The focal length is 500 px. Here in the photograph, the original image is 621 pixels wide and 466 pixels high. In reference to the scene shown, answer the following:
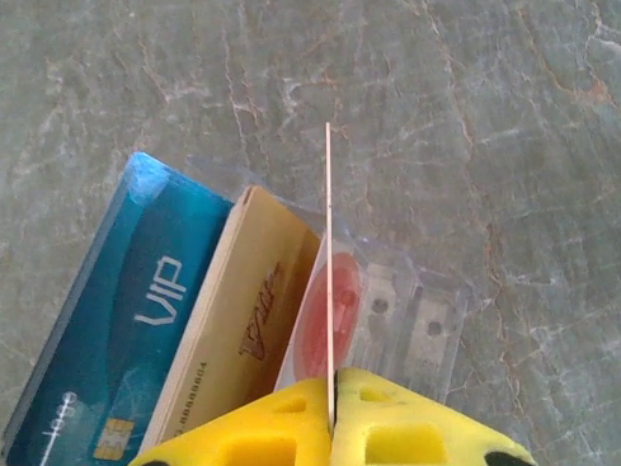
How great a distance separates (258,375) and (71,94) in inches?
9.29

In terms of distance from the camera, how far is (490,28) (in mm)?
272

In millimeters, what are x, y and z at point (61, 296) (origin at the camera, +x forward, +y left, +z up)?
(269, 130, -33)

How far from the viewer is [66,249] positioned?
10.92 inches

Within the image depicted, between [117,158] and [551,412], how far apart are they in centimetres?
25.8

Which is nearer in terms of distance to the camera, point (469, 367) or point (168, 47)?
point (469, 367)

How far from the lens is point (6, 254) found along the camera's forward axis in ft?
0.929

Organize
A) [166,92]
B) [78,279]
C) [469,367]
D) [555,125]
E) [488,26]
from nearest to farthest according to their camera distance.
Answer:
[78,279], [469,367], [555,125], [488,26], [166,92]

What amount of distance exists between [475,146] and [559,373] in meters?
0.115

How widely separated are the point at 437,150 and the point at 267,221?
0.128 m

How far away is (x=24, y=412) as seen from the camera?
13.2 cm

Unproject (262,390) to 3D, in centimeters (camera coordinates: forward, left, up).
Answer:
(17.0, 1.6, -5.2)

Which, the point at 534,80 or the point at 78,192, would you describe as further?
the point at 78,192

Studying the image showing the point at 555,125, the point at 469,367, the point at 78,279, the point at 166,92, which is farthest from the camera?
the point at 166,92

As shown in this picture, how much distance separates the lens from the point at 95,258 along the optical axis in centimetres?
14.3

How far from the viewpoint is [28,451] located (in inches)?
5.22

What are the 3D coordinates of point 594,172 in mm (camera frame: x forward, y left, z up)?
(236, -140, 30)

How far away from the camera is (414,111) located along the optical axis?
26.5 centimetres

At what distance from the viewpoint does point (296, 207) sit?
10.23 inches

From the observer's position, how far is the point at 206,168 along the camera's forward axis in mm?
277

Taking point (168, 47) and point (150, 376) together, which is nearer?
point (150, 376)

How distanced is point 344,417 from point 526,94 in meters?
0.235

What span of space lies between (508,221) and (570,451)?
102mm
